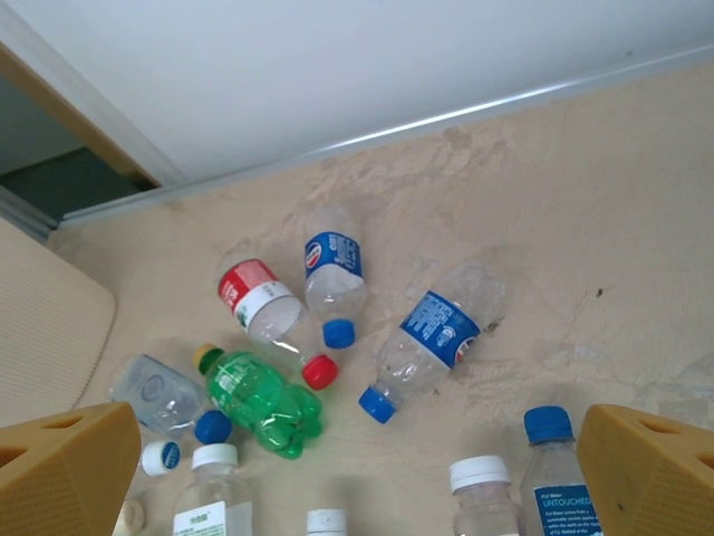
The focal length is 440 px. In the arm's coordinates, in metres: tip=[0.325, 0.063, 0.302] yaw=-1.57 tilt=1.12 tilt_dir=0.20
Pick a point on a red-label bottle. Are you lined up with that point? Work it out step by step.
Red-label bottle: at (269, 307)
Going straight down, the gripper lands at: (503, 523)
Gap right in the picture ~ -0.188 m
Gap up in the picture ~ 0.187 m
Picture right, in the arm's axes = (cos(yaw), sin(yaw)) = (cos(-1.57), sin(-1.57)) = (0.001, -1.000)
Picture up, in the arm's axes = (-sin(yaw), cos(yaw)) = (1.000, 0.001)
Move = gap right * picture right + gap up * picture up = -0.188 * (0.001, -1.000) + 0.187 * (1.000, 0.001) = (0.187, 0.188) m
New position = tip + move = (0.325, 0.063) + (0.187, 0.188) = (0.512, 0.251) m
Distance to move = sqrt(0.187**2 + 0.188**2) = 0.265 m
Lined up (within 0.02 m)? 0.265 >= 0.02, so no
